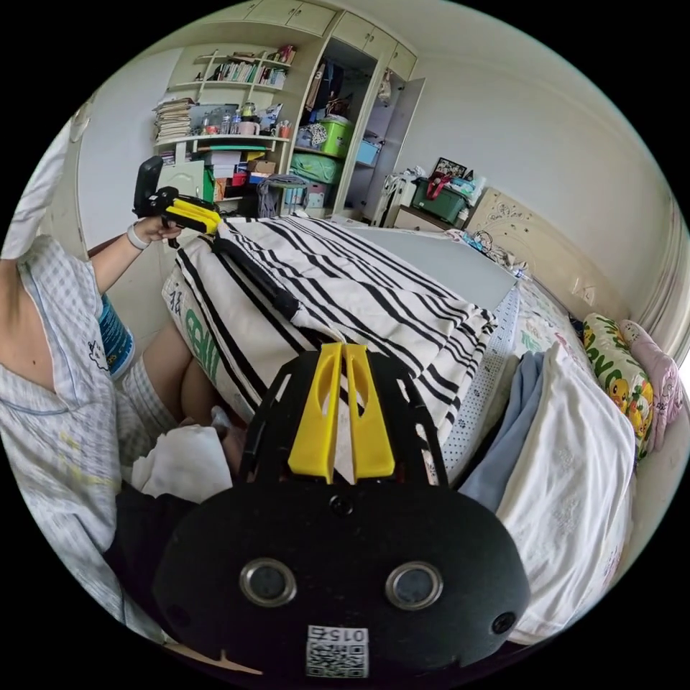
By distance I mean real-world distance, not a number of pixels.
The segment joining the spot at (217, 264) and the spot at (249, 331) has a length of 146 millimeters.
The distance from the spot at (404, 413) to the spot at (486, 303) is 487 millimeters.
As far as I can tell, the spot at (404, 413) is 75 millimeters from the camera.
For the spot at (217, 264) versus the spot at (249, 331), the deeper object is the spot at (217, 264).
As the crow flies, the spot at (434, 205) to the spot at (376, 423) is 2156 millimeters.
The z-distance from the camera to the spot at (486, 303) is 417 millimeters.
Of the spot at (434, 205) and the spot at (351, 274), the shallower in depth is the spot at (351, 274).
